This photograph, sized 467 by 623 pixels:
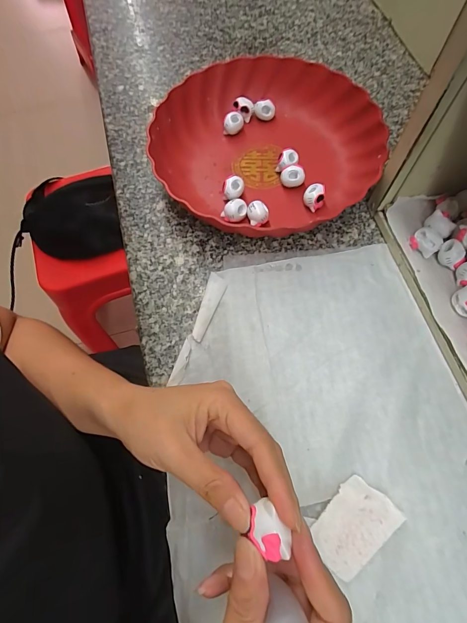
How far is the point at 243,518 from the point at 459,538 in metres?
0.185

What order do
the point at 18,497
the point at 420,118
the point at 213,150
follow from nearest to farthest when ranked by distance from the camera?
1. the point at 18,497
2. the point at 420,118
3. the point at 213,150

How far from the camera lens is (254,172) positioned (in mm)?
385

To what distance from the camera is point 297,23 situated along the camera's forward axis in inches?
19.74

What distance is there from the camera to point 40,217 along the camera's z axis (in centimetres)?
61.5

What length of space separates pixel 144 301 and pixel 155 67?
0.374 m

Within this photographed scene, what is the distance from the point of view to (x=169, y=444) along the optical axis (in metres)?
0.180

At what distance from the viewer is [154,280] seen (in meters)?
0.332

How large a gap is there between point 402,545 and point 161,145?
0.424 meters

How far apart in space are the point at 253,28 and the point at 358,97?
0.263m

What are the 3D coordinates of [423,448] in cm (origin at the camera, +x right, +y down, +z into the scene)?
(15.1, 10.9, 26.1)

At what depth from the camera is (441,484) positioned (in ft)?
0.824

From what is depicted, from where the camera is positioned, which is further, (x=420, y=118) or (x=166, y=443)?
(x=420, y=118)

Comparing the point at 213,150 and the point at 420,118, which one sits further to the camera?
the point at 213,150

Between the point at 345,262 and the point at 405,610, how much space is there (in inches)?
10.73

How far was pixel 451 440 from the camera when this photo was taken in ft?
0.861

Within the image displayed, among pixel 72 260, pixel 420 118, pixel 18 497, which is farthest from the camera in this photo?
pixel 72 260

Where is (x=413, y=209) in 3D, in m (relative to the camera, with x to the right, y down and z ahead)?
(0.178, -0.101, 0.327)

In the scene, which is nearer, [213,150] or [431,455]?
[431,455]

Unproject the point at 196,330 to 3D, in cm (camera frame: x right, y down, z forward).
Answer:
(-3.4, 1.8, 30.4)

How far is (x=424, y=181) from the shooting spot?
1.017ft

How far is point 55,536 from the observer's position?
0.207 metres

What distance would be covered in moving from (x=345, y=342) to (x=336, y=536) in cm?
14.9
